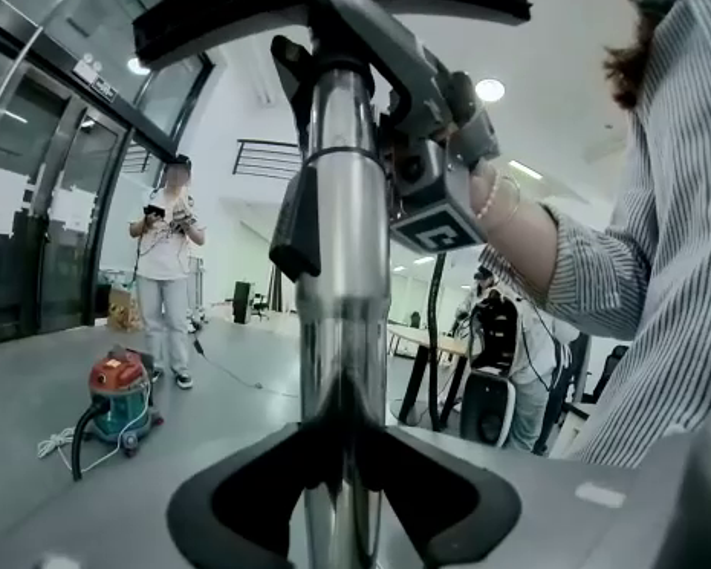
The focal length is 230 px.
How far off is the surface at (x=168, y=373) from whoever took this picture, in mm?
1530
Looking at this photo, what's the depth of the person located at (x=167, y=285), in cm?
141.1
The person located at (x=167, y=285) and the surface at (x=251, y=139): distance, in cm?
419.4
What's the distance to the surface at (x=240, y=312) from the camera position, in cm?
515.3
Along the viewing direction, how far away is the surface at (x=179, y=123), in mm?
2857
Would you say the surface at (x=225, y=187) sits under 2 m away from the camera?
no
